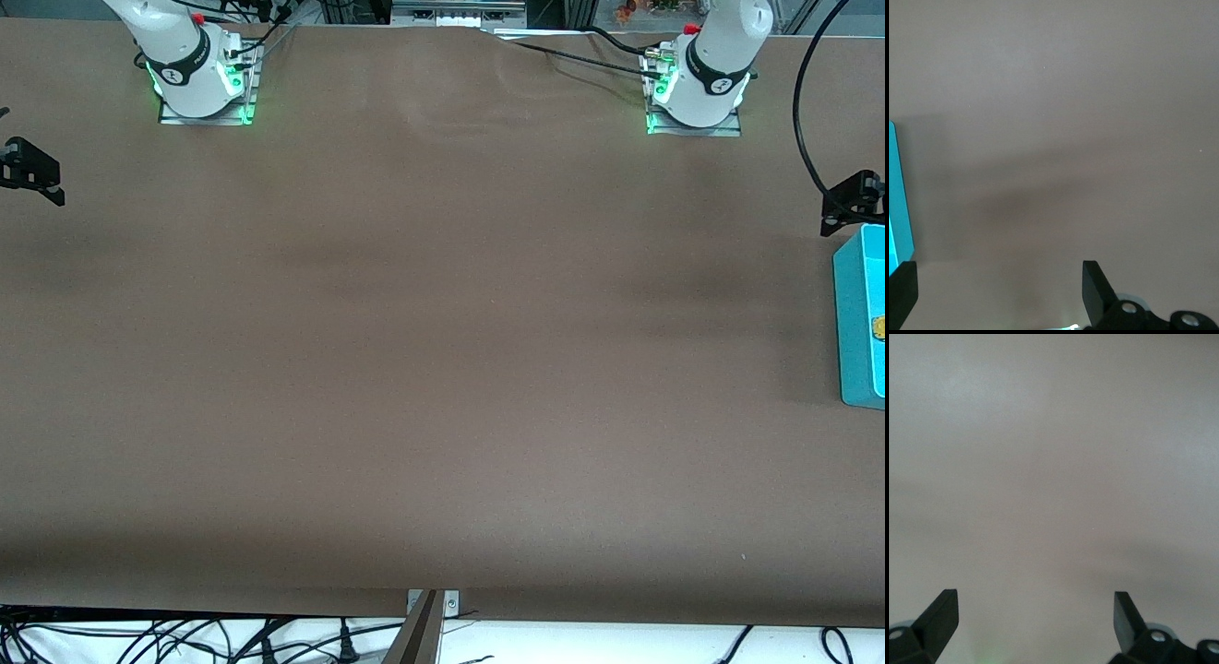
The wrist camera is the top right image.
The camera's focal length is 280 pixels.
the shallow teal plastic bin located at (893, 193) sideways distance from gripper: left: 207 mm
the shallow teal plastic bin located at (893, 193) distance from lens: 485 mm
